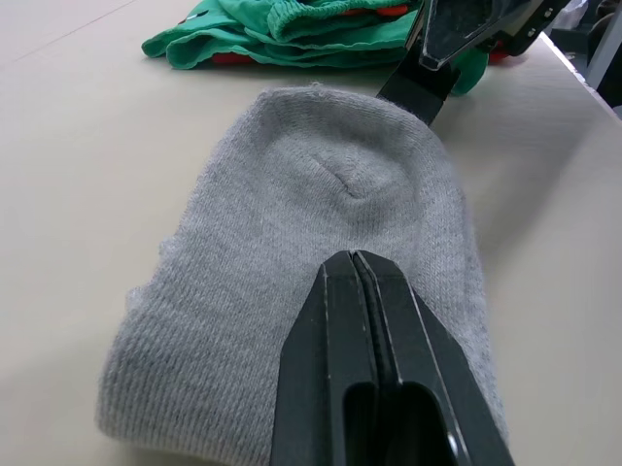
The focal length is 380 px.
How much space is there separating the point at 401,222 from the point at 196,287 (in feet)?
0.204

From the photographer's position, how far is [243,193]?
4.36 inches

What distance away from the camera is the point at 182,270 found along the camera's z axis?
0.085 m

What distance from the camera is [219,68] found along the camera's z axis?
0.266 m

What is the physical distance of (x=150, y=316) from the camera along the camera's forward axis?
7.5cm

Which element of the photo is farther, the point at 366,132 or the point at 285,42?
the point at 285,42

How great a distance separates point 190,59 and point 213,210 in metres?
0.211

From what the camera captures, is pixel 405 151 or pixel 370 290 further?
pixel 405 151

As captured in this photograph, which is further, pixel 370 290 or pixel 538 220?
pixel 538 220

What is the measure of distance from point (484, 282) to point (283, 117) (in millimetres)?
83

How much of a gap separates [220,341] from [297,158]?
0.233 feet

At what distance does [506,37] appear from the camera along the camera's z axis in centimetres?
15.1

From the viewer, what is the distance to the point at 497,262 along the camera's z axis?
0.119 m

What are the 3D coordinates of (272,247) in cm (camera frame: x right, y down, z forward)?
(-1.1, 0.4, 10.5)

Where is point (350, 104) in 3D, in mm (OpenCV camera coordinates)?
(14, -44, 131)

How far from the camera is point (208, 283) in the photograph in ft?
0.282

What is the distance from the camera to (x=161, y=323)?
0.246 feet
